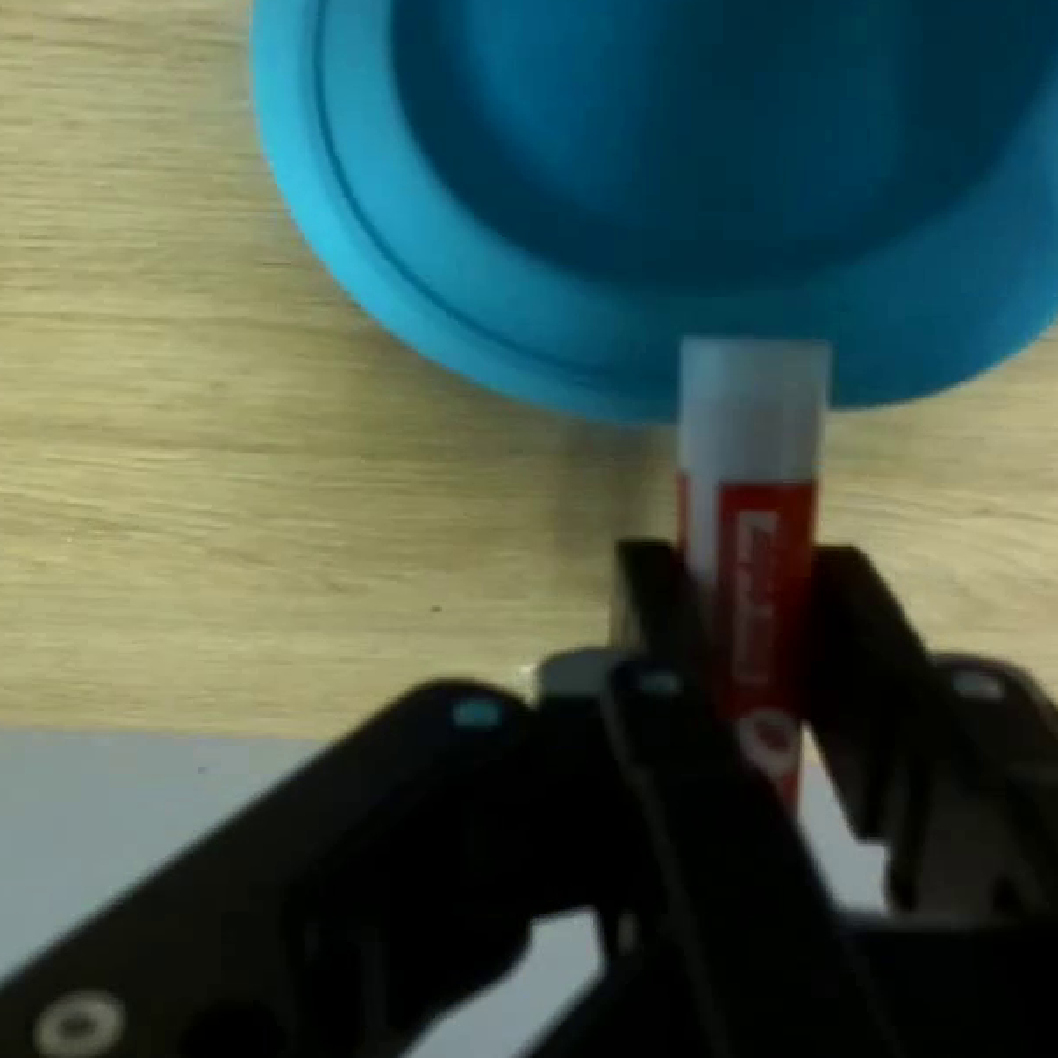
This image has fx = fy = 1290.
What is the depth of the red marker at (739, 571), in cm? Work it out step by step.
True span ~ 1.5 cm
Opposite edges: (689, 570), (812, 574)
Span in the image = sqrt((812 - 689)**2 + (574 - 570)**2) = 123 px
Distance from the camera = focal length * true span / span in the image = 1290 * 1.5 / 123 = 15.7 cm
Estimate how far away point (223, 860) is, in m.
0.099
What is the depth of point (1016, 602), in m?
0.344
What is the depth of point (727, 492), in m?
0.154
